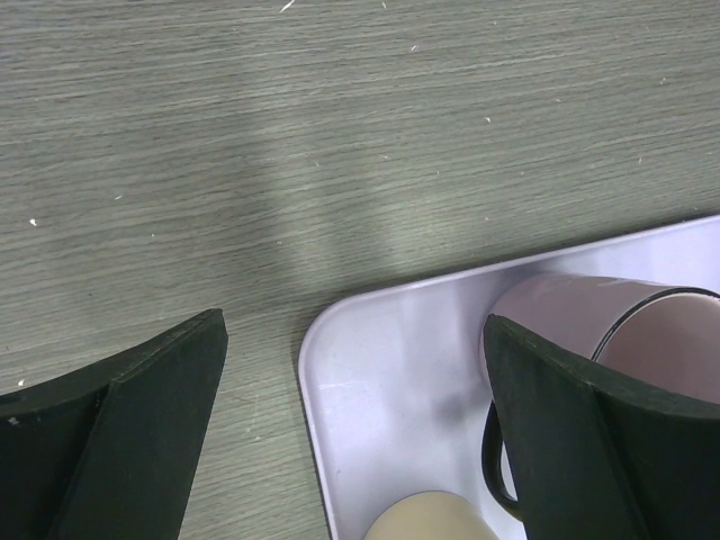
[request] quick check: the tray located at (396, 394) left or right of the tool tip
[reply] right
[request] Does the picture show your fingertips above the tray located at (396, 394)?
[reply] yes
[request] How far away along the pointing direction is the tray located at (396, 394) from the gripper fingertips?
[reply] 1.8 cm
